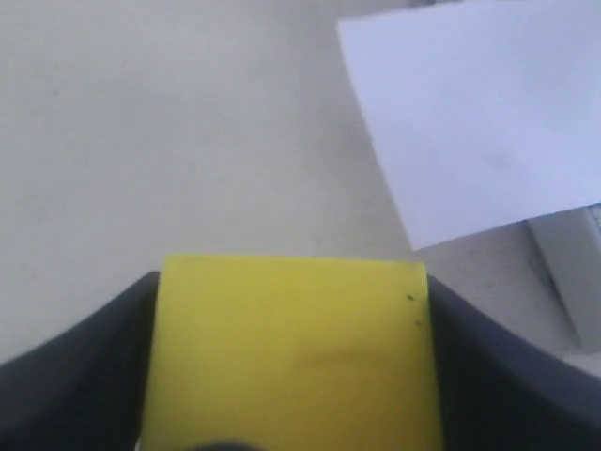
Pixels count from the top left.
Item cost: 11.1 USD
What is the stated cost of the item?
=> The stated cost of the item is 11.1 USD.
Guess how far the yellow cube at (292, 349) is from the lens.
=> Estimated at 96 millimetres.
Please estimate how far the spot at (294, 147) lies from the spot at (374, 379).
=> It comes to 147 millimetres.
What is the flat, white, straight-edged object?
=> It appears to be a piece of paper.
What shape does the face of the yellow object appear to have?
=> The face of the yellow object appears roughly square.
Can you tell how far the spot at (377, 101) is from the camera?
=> 205 millimetres.
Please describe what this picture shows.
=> The picture shows a blurry close view of a yellow block-like object between dark gripper fingers, with a white sheet resting on a grey object nearby on a pale surface.
